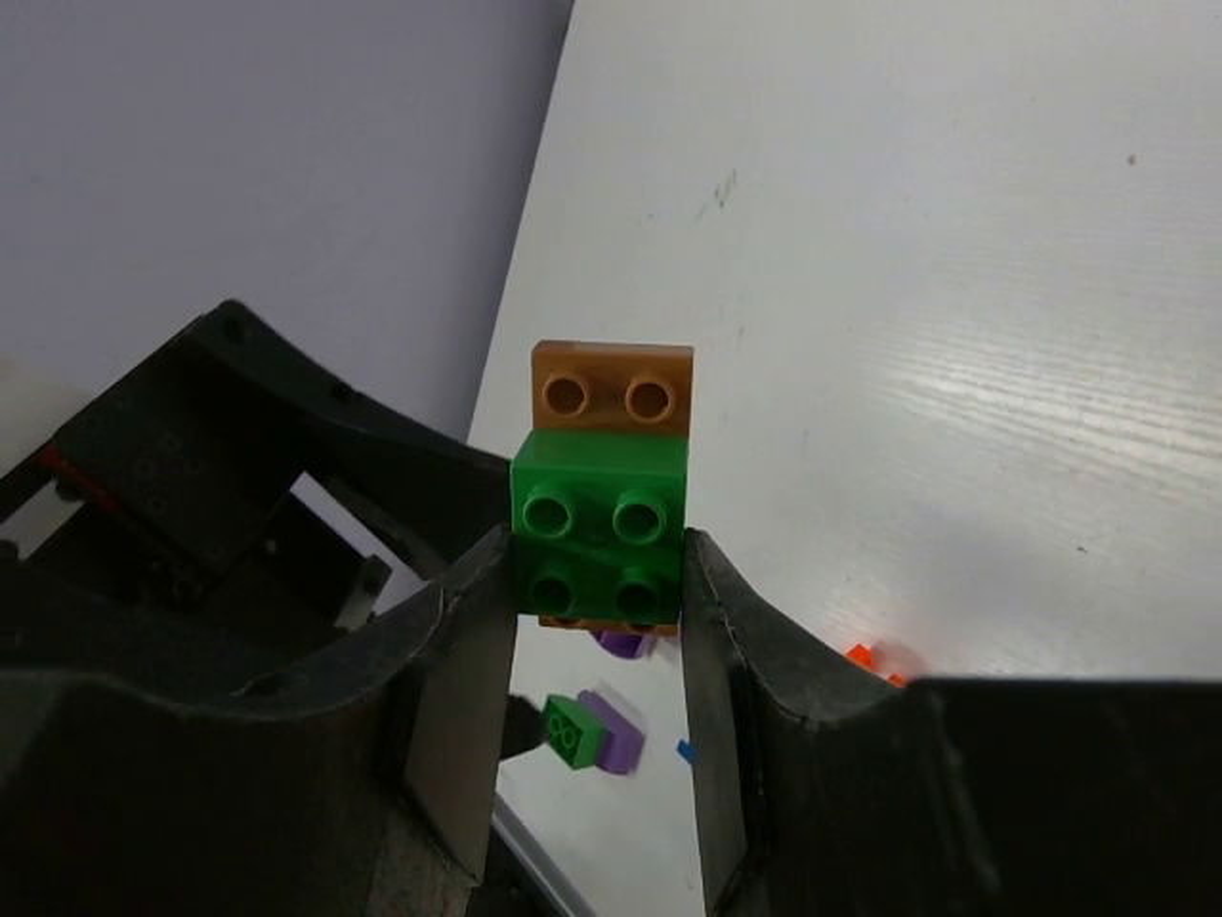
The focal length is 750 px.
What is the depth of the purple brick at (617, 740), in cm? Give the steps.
True size ~ 5.0 cm
Edges: (606, 702), (626, 771)
Size in the image = sqrt((626 - 606)**2 + (771 - 702)**2) = 72 px
Distance from the camera = focal length * true size / size in the image = 750 * 5.0 / 72 = 52.1 cm
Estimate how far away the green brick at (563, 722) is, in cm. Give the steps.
True size ~ 5.4 cm
Edges: (544, 703), (597, 756)
Size in the image = sqrt((597 - 544)**2 + (756 - 703)**2) = 75 px
Distance from the camera = focal length * true size / size in the image = 750 * 5.4 / 75 = 54.0 cm
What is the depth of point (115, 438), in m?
0.176
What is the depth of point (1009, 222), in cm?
37.0
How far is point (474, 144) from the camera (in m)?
0.701
